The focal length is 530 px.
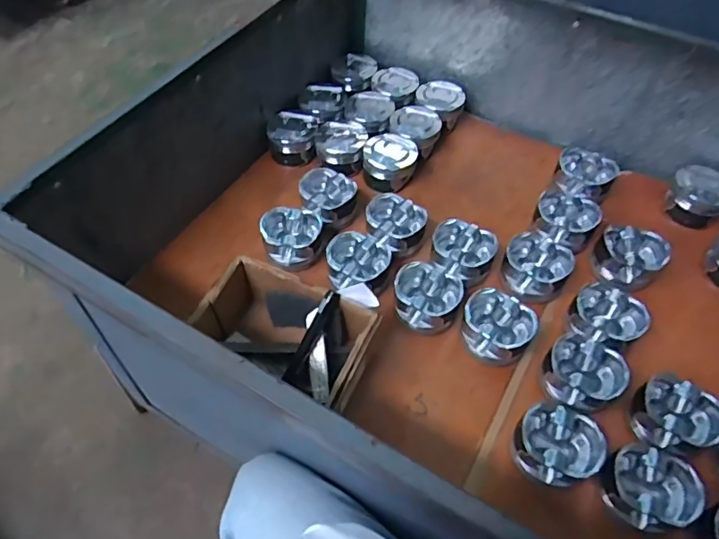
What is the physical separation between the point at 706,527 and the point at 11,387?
1.211 m

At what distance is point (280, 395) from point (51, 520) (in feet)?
2.773

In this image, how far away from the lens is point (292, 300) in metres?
0.640

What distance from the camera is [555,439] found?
1.988 feet

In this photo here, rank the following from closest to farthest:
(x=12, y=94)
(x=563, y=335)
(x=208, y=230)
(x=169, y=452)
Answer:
(x=563, y=335) → (x=208, y=230) → (x=169, y=452) → (x=12, y=94)

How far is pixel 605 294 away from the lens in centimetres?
68.7

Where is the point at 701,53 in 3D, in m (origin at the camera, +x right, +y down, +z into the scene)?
(0.446, -0.282, 0.718)

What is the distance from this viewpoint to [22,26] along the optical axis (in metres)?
1.771

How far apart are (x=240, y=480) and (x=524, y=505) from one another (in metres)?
0.308

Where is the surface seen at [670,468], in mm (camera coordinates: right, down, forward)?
(324, 209, 573)

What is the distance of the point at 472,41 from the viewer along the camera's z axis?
2.907 ft

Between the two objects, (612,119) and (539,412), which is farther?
(612,119)

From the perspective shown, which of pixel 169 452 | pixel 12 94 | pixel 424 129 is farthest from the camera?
pixel 12 94

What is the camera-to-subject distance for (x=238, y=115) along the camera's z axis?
0.806m

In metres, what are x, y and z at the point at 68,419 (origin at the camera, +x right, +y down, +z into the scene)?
(-0.614, 0.317, 1.087)

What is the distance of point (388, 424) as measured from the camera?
0.626 m

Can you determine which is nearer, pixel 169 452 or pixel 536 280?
pixel 536 280

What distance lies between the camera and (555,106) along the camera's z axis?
90.5 centimetres

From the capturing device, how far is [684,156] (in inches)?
33.13

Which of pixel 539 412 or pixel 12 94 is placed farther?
pixel 12 94

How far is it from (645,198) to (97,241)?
31.24 inches

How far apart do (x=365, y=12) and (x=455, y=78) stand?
0.659ft

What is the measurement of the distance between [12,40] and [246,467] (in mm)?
1848
